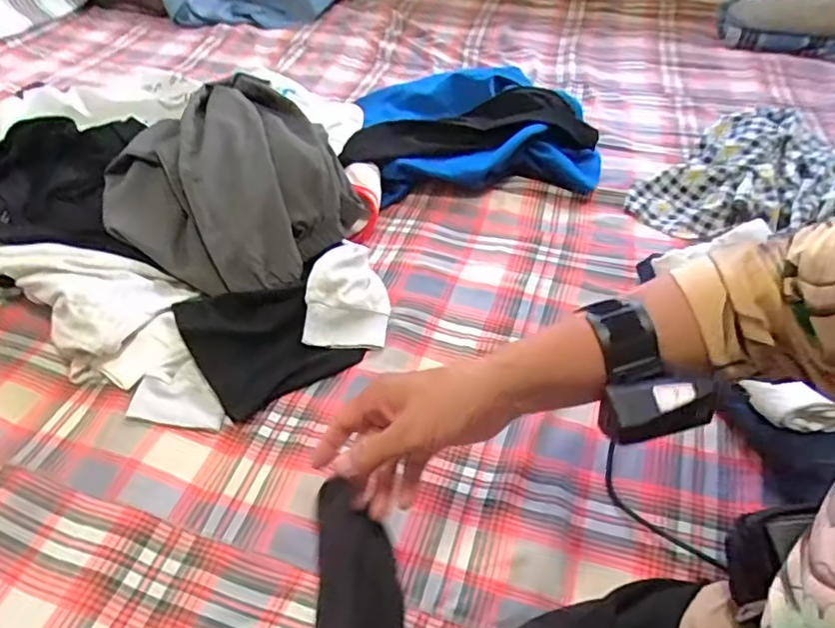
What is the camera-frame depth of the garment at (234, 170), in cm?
70.4
